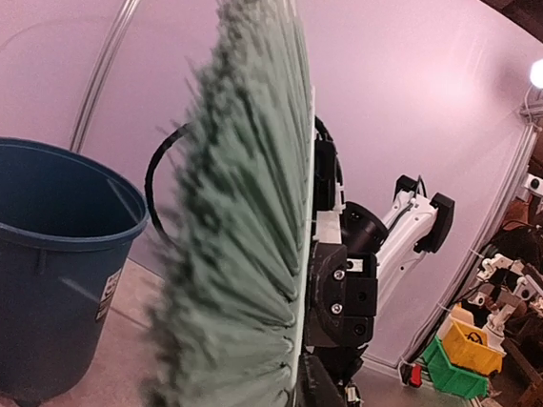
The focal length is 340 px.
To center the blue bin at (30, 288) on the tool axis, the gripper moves 19.9 cm left and 7.6 cm down.
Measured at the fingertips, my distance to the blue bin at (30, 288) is 24.0 cm.
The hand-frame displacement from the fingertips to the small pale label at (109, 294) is 16.8 cm left, 13.9 cm down and 18.2 cm forward.
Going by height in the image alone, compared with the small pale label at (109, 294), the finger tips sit lower.
